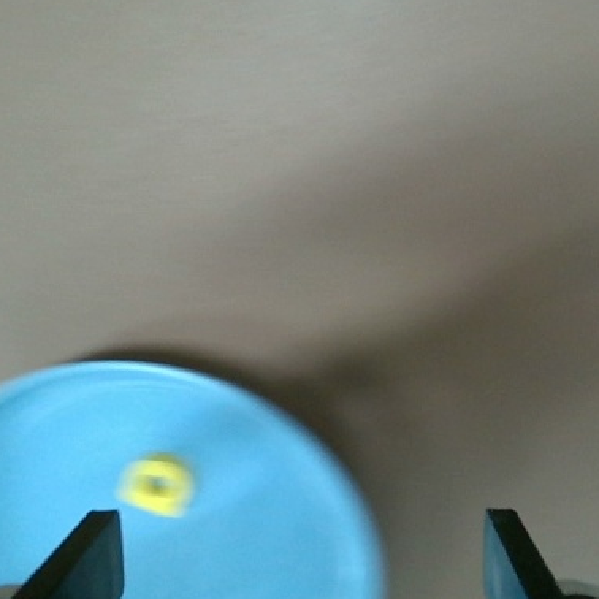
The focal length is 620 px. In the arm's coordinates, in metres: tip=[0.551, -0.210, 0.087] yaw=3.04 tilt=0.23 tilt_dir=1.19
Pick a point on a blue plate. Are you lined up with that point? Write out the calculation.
Blue plate: at (263, 572)
Spot straight below the gripper: (333, 372)
Offset right in the picture: about -0.033 m
Offset up in the picture: about -0.096 m
Picture right, in the arm's axes = (cos(yaw), sin(yaw)) = (cos(3.04), sin(3.04)) = (-0.995, 0.101)
Picture up, in the arm's axes = (-sin(yaw), cos(yaw)) = (-0.101, -0.995)
Move = offset right * picture right + offset up * picture up = -0.033 * (-0.995, 0.101) + (-0.096) * (-0.101, -0.995) = (0.043, 0.092) m
Goal = tip + move = (0.551, -0.210) + (0.043, 0.092) = (0.594, -0.118) m
Length of the move = sqrt(0.043^2 + 0.092^2) = 0.102 m
Lined up (within 0.02 m)? 0.102 >= 0.02, so no
